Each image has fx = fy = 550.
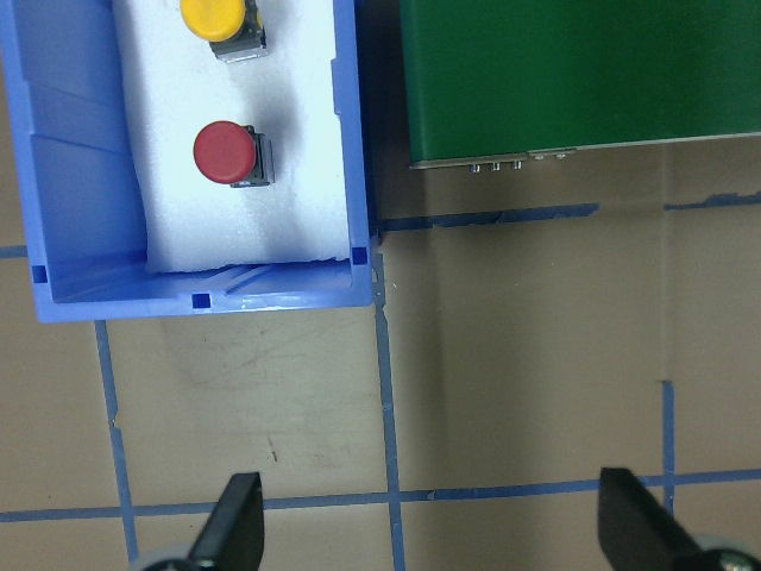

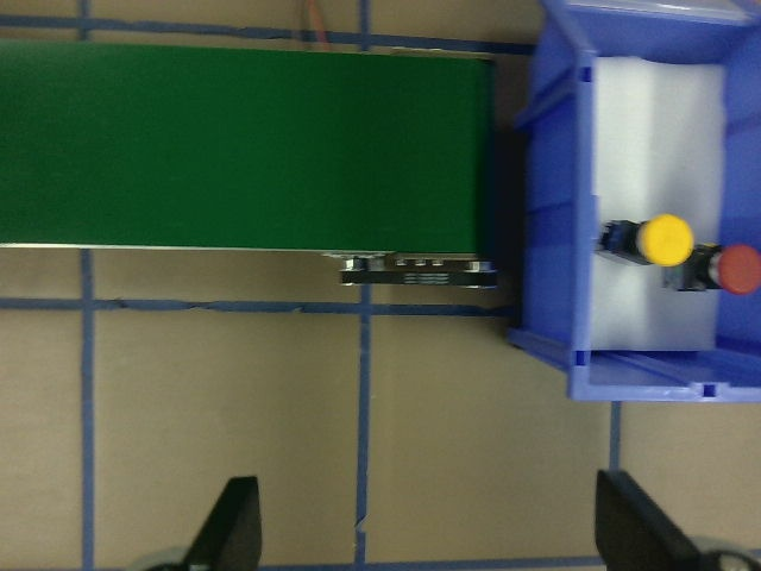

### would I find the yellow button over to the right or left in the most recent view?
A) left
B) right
B

